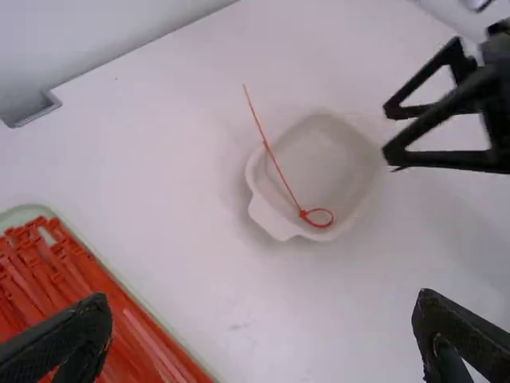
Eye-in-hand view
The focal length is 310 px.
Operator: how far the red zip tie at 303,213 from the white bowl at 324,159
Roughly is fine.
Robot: 10 centimeters
